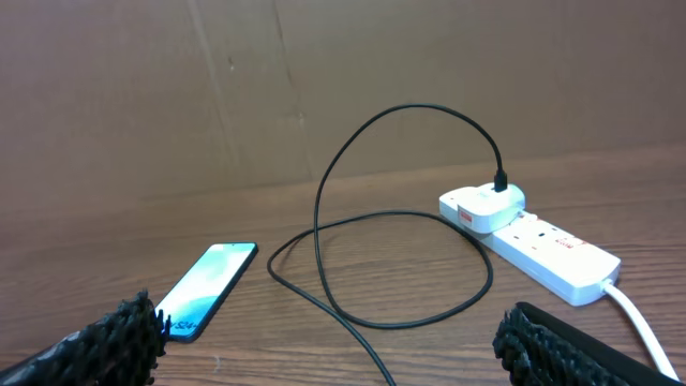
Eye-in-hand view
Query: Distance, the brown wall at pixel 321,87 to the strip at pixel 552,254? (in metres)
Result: Approximately 0.415 meters
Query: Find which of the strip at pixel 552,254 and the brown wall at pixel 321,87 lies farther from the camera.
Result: The brown wall
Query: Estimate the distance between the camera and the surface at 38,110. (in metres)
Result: Approximately 0.679 meters
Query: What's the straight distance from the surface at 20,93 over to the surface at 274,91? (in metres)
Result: Approximately 0.513 meters
